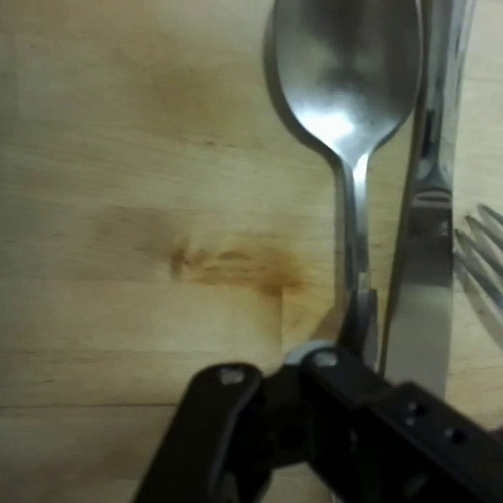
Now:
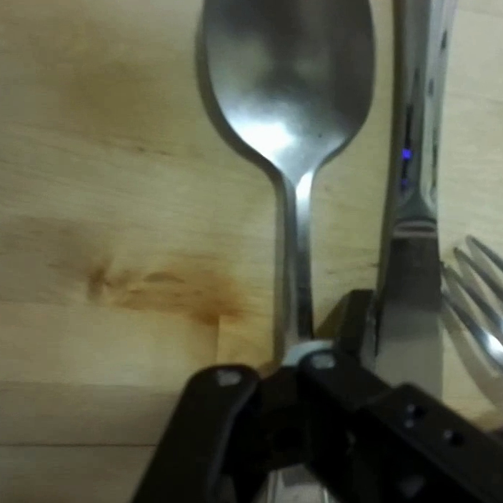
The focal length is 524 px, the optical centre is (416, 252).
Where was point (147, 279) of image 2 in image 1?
[219, 257]
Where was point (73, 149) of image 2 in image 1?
[154, 146]
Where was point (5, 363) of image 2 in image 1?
[104, 334]
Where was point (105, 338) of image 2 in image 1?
[186, 310]
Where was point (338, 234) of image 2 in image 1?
[383, 211]
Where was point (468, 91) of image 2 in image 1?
[495, 75]
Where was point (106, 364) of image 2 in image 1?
[187, 333]
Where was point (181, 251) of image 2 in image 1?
[248, 231]
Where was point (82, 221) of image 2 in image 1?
[163, 209]
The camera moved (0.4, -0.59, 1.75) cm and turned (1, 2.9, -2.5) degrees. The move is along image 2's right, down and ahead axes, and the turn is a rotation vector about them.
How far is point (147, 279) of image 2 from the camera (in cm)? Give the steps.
Match in image 1: (219, 257)
Lens distortion: small
With the camera's turn undone = (219, 257) rotated by (-1, -2.9, 2.5) degrees = (188, 257)
Disparity in x = 188 − 147 = 41 px
Pixels from centre = 188 − 416 = -228 px
Depth = (focal length × move right − pixels from centre × move ahead) / disparity = (524 × 0.4 − (-228) × 1.75) / 41 = (209.6 − (-399)) / 41 = 608.6 / 41 = 14.8 cm
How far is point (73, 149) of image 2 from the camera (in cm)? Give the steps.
Match in image 1: (154, 146)
Lens distortion: small
With the camera's turn undone = (154, 146) rotated by (-1, -2.9, 2.5) degrees = (126, 141)
Disparity in x = 126 − 73 = 53 px
Pixels from centre = 126 − 416 = -290 px
Depth = (focal length × move right − pixels from centre × move ahead) / disparity = (524 × 0.4 − (-290) × 1.75) / 53 = (209.6 − (-507.5)) / 53 = 717.1 / 53 = 13.5 cm
